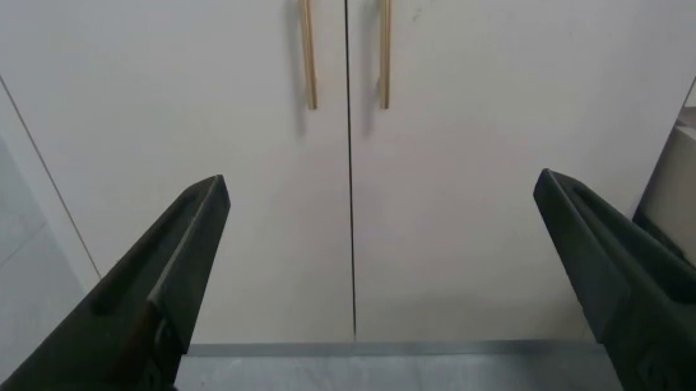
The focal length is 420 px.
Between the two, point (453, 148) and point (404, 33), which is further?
point (453, 148)

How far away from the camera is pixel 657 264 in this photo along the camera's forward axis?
83 millimetres

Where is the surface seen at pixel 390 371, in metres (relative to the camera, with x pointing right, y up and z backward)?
(0.085, -0.338, -0.779)

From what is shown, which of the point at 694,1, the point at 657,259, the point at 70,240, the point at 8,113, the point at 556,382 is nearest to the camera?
the point at 657,259

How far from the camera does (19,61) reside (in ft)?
1.542

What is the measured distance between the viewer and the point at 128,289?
81 mm

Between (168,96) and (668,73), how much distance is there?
586 millimetres

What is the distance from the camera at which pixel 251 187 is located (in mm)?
560

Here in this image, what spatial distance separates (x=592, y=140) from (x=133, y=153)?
589mm

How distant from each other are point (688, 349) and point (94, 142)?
1.971ft

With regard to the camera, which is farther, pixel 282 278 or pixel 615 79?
pixel 282 278

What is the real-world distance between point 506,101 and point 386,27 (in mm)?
177

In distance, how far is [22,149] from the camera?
20.99 inches

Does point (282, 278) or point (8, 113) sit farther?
point (282, 278)

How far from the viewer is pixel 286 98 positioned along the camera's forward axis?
0.491 meters

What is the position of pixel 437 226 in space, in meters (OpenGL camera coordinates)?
(0.132, -0.044, -0.593)

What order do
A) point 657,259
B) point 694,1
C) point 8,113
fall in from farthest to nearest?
point 8,113 → point 694,1 → point 657,259

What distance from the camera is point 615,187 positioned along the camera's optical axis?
0.555 m

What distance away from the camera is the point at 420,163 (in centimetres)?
53.7

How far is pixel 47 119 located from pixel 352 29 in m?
0.389

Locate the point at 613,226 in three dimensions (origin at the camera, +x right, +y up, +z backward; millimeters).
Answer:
(63, -7, -95)

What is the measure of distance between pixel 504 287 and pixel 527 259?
6.6 centimetres

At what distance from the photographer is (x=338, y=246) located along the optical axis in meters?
0.616
